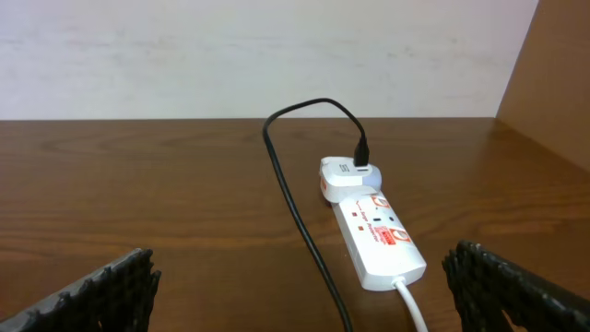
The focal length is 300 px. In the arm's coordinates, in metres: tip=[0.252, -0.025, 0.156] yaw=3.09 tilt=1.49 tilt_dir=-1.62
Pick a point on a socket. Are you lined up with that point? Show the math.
Socket: at (378, 234)
Where the gripper would land if lowered vertically: below the picture
Gap right in the picture ≈ 0.092 m
Gap up in the picture ≈ 0.168 m
Picture right, in the arm's axes = (cos(yaw), sin(yaw)) = (cos(3.09), sin(3.09)) = (-0.999, 0.052)
Picture up, in the arm's axes = (-sin(yaw), cos(yaw)) = (-0.052, -0.999)
Move = gap right × picture right + gap up × picture up = 0.092 × (-0.999, 0.052) + 0.168 × (-0.052, -0.999) = (-0.101, -0.163) m
Goal = tip + move = (0.252, -0.025) + (-0.101, -0.163) = (0.151, -0.188) m
Length of the move = √((-0.101)² + (-0.163)²) = 0.192 m
Lined up (within 0.02 m)? 0.192 ≥ 0.02, so no
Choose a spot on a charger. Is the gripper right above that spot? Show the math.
Charger: at (361, 153)
Where the gripper would land if lowered vertically: below the picture
Gap right in the picture ≈ 0.084 m
Gap up in the picture ≈ 0.253 m
Picture right, in the arm's axes = (cos(yaw), sin(yaw)) = (cos(3.09), sin(3.09)) = (-0.999, 0.052)
Picture up, in the arm's axes = (-sin(yaw), cos(yaw)) = (-0.052, -0.999)
Move = gap right × picture right + gap up × picture up = 0.084 × (-0.999, 0.052) + 0.253 × (-0.052, -0.999) = (-0.097, -0.248) m
Goal = tip + move = (0.252, -0.025) + (-0.097, -0.248) = (0.155, -0.273) m
Length of the move = √((-0.097)² + (-0.248)²) = 0.266 m
Lined up (within 0.02 m)? 0.266 ≥ 0.02, so no
